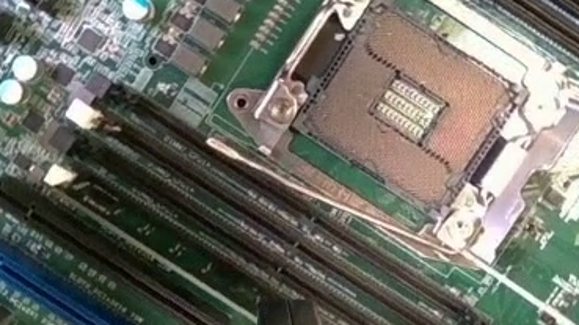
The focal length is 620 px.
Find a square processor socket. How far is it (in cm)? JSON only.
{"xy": [404, 104], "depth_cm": 20.4}
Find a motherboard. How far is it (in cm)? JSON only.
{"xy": [187, 112], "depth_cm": 20.8}
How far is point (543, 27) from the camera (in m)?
0.198
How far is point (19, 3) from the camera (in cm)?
20.7
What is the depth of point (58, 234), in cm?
20.2
